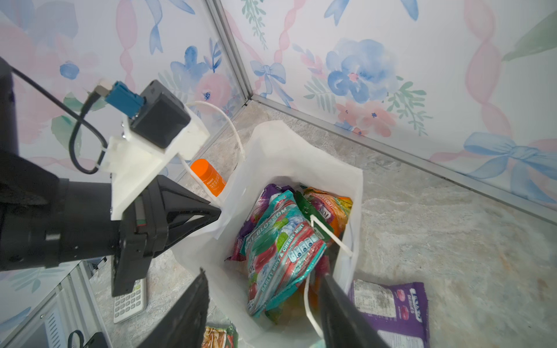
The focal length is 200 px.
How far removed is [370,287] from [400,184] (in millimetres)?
219

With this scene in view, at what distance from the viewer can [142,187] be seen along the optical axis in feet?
0.481

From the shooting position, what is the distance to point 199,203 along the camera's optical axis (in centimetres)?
21.1

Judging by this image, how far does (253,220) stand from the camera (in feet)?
1.072

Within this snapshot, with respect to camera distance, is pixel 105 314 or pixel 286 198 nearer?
pixel 286 198

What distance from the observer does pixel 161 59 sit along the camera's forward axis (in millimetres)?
503

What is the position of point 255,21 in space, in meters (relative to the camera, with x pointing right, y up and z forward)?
(-0.022, 0.365, 0.497)

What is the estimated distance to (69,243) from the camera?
13.7 cm

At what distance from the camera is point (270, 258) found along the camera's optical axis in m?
0.255

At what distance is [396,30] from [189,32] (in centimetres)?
48.5

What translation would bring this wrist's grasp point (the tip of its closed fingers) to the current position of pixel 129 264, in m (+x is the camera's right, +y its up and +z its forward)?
(-0.096, -0.010, 0.046)

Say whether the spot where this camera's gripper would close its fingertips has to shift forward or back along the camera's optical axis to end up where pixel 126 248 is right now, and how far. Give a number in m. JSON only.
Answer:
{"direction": "forward", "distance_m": 0.039}

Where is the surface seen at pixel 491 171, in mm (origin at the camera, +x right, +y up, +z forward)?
(444, 6, 380)

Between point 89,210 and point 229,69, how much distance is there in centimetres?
62.7

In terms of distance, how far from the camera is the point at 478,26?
10.35 inches

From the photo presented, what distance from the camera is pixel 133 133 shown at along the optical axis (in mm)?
130

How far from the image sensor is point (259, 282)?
24.5 centimetres

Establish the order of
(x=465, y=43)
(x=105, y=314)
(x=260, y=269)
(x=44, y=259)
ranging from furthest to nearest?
(x=105, y=314)
(x=465, y=43)
(x=260, y=269)
(x=44, y=259)

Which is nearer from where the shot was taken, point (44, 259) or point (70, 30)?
point (44, 259)

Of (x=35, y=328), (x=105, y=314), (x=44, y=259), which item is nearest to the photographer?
(x=44, y=259)

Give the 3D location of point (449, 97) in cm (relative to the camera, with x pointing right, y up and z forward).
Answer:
(32.4, 12.6, 33.9)

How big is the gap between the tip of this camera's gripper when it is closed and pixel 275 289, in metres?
0.154

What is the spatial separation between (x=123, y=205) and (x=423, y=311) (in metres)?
0.432

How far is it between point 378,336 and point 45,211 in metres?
0.201

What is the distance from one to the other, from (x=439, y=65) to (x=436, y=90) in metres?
0.043

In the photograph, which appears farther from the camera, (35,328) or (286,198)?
(35,328)

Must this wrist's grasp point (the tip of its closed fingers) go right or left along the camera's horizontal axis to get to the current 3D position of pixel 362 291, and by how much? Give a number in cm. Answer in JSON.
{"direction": "right", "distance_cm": 16.8}
